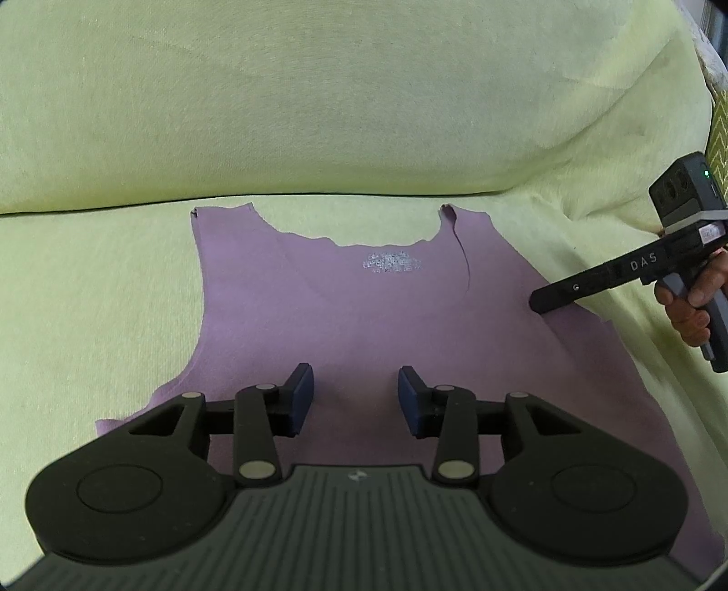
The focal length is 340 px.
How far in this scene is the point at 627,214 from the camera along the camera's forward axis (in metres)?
0.409

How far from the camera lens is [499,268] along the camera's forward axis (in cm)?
27.2

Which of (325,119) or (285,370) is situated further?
(325,119)

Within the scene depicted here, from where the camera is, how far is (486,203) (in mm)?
381

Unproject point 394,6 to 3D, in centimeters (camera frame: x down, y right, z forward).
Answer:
(-21.7, 2.8, 18.7)

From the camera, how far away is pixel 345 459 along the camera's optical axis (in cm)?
14.0

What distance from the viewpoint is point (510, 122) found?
0.957ft

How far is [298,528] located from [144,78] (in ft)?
0.864

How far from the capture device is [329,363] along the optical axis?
0.583 feet

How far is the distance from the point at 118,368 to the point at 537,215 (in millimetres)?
473

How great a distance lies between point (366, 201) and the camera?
1.036 feet

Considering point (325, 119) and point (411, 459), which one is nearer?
point (411, 459)

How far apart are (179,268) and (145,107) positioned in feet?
0.408

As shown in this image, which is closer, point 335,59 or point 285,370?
point 285,370

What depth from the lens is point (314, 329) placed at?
0.193m

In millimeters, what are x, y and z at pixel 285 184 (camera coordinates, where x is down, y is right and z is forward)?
(-94, -64, 282)

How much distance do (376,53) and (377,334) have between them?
211mm

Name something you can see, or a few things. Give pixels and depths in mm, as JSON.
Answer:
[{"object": "lime-green sofa seat", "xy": [91, 318], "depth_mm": 161}, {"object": "green sofa backrest", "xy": [364, 91], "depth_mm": 235}]
